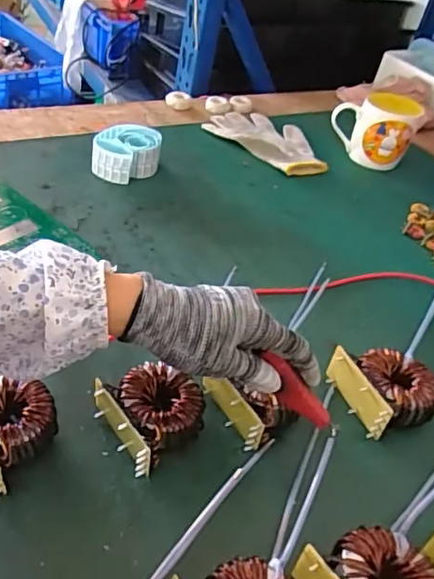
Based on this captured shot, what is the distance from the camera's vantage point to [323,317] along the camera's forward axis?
63.5 cm

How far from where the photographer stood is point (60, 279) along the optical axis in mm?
345

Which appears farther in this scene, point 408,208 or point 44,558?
point 408,208

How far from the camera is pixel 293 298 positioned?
0.642 m

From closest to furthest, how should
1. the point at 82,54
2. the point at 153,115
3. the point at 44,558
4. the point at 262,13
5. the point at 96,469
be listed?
the point at 44,558
the point at 96,469
the point at 153,115
the point at 262,13
the point at 82,54

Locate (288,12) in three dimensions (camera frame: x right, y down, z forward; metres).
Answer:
(0.147, -0.600, 1.239)

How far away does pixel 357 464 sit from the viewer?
0.492 meters

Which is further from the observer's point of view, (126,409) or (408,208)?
(408,208)

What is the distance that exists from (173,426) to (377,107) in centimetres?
64.2

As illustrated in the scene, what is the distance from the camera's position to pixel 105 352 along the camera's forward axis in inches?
20.27

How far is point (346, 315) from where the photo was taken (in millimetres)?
645

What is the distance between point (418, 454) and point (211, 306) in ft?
0.793

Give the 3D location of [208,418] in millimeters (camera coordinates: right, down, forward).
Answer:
(-10, 108, 481)

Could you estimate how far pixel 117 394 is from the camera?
1.448 feet

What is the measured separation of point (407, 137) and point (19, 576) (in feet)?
2.601

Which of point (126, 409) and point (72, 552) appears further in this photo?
point (126, 409)

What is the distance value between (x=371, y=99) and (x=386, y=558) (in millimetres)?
702

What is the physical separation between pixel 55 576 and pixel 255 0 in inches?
45.29

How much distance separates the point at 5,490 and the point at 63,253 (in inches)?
7.12

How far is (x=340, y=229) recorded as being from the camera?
757mm

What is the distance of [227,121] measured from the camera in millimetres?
957

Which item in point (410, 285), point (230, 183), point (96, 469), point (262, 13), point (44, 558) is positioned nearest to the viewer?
point (44, 558)

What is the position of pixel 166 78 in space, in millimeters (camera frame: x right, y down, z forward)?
(-139, -560, 1468)
